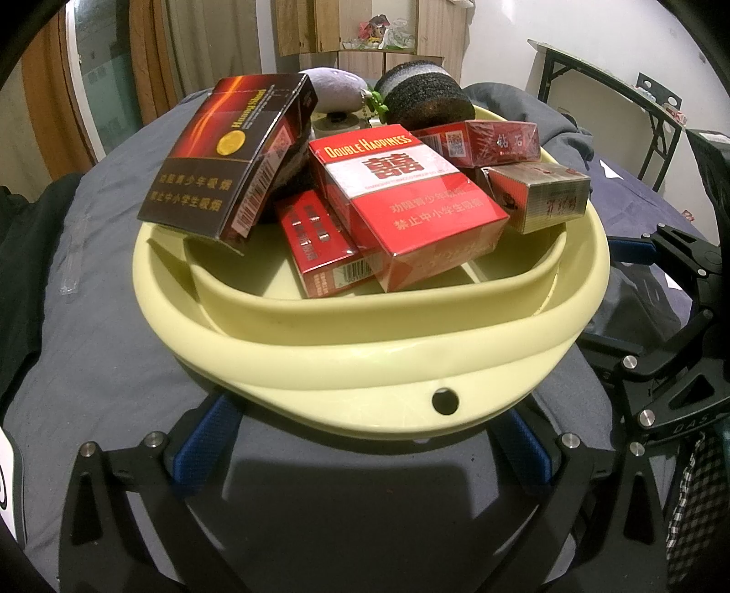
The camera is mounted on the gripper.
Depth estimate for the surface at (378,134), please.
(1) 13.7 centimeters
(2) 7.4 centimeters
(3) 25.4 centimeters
1
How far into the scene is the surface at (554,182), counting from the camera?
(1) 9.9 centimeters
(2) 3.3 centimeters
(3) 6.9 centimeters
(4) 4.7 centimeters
1
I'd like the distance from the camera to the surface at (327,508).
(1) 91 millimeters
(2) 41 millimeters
1
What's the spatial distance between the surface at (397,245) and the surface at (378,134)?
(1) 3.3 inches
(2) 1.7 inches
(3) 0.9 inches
1
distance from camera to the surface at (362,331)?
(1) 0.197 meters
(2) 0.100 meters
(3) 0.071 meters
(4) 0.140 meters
2
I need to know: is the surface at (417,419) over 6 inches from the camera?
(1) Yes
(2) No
2
